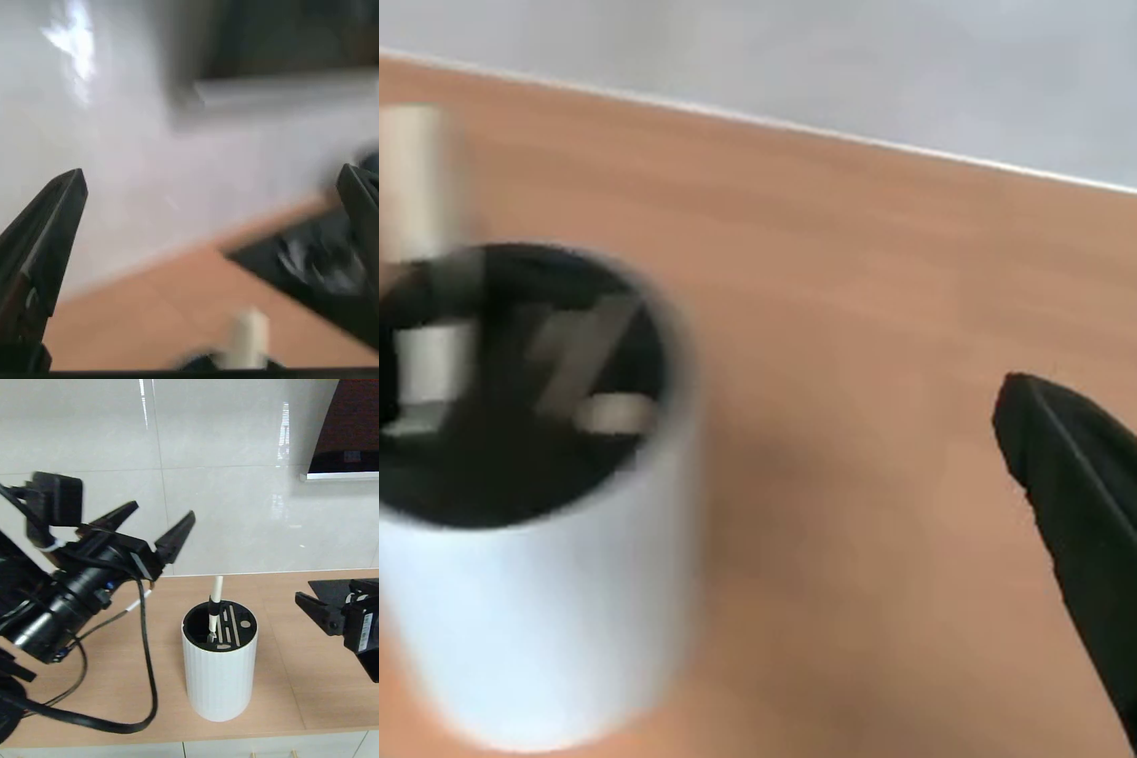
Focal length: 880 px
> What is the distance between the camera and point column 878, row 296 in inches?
Close to 25.8 in.
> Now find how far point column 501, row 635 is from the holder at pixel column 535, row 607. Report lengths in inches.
Somewhere around 1.0 in.
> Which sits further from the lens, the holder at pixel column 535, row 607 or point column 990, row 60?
The farther one is point column 990, row 60.
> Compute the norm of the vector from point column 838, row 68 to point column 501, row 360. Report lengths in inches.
They're about 18.3 in apart.
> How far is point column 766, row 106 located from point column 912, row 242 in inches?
About 6.9 in.
